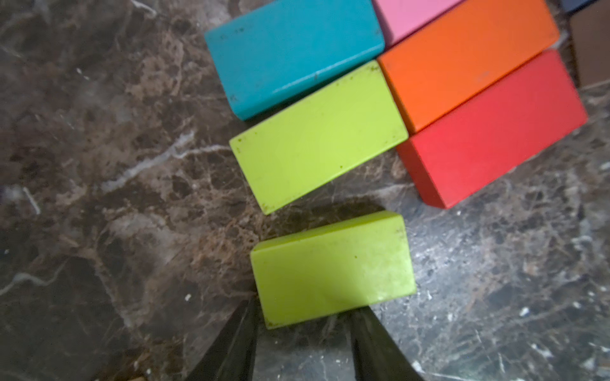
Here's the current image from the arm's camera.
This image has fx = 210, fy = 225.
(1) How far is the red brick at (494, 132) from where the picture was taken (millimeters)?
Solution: 78mm
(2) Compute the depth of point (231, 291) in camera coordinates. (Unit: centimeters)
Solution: 9.7cm
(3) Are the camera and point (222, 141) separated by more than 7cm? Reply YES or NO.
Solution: YES
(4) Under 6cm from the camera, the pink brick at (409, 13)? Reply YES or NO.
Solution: NO
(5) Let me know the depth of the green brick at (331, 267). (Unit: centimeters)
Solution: 8.1cm
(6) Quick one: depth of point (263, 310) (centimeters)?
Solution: 8.2cm
